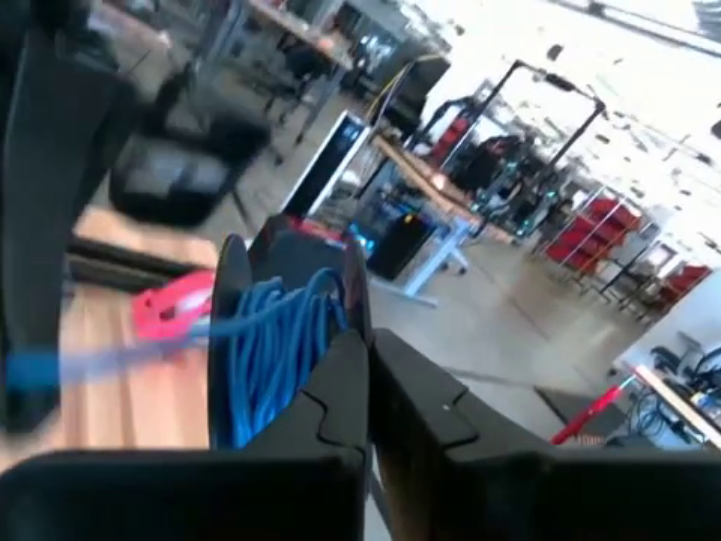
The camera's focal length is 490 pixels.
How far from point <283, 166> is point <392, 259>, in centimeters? I get 151.1 cm.
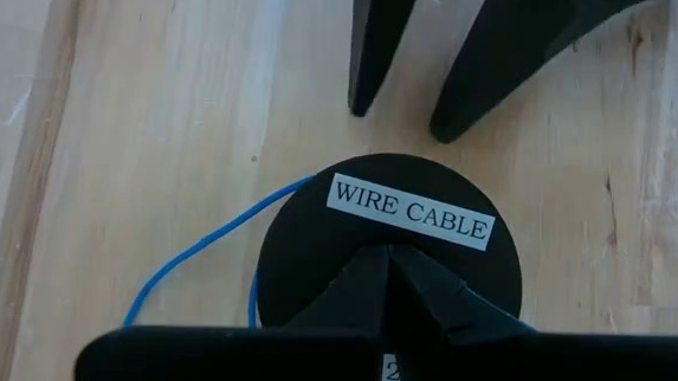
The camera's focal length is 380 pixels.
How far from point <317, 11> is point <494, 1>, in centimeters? I get 5.8 cm.
